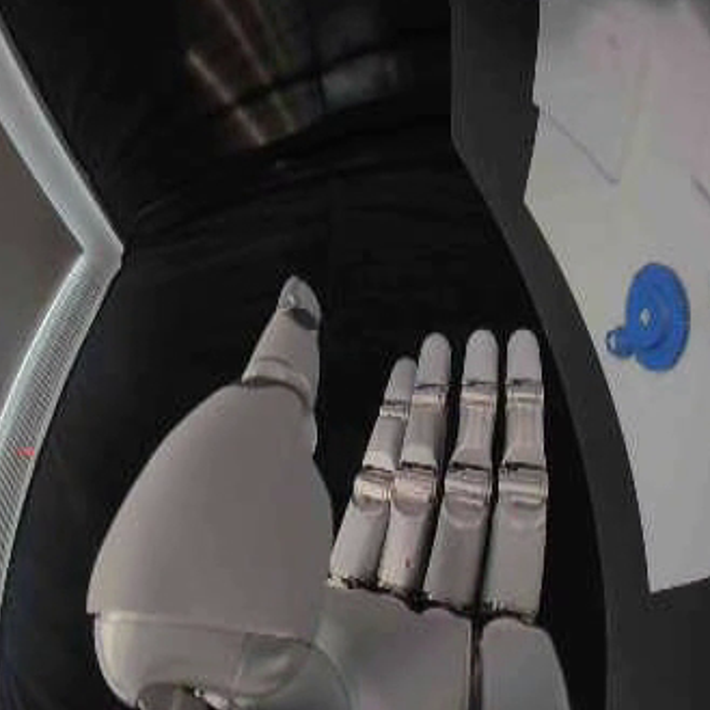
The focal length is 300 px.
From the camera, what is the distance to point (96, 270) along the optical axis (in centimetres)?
121.1

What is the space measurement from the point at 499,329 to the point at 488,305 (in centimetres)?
6.6

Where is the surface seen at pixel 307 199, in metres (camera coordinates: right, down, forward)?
(-0.175, -0.498, 1.108)

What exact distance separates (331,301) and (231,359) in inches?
12.58

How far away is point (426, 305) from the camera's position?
772 millimetres

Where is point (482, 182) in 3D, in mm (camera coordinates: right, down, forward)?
(225, -246, 470)

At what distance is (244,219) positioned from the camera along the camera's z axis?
3.774 feet

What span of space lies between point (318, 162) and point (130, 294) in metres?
0.982

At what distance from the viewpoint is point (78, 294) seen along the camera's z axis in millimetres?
1099

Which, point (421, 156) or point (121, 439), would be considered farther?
point (421, 156)

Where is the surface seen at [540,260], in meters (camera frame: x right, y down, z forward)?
(0.231, -0.101, 0.328)

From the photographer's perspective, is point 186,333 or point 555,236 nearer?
point 555,236

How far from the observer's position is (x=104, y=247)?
126.8 cm

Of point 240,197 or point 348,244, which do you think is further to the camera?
point 240,197

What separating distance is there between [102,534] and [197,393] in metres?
0.480

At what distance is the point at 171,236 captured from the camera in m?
1.271

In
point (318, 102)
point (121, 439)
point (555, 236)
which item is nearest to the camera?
point (555, 236)

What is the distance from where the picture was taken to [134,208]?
4.074 ft

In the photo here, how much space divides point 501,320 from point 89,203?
6.570 feet

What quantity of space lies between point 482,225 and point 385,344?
0.484m

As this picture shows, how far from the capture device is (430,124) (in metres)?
0.987

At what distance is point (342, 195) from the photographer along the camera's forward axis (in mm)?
1073

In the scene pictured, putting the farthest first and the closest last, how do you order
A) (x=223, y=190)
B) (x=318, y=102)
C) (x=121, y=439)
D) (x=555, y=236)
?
(x=223, y=190) > (x=318, y=102) > (x=121, y=439) > (x=555, y=236)
